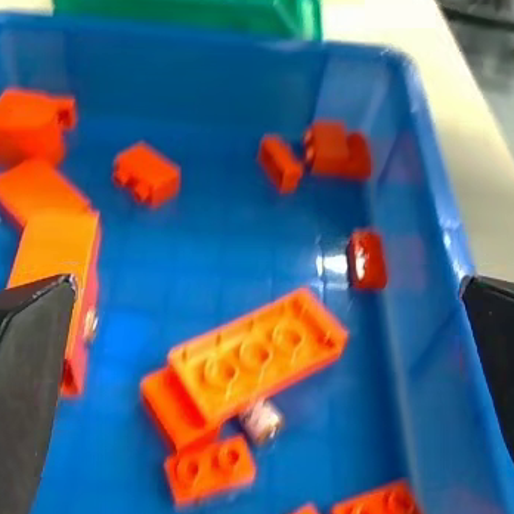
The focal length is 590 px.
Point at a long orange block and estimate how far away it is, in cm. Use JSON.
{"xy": [234, 367], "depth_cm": 20.8}
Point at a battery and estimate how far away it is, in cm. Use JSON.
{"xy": [260, 420], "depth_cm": 20.8}
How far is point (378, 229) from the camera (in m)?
0.284
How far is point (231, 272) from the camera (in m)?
0.265
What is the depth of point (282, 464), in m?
0.209
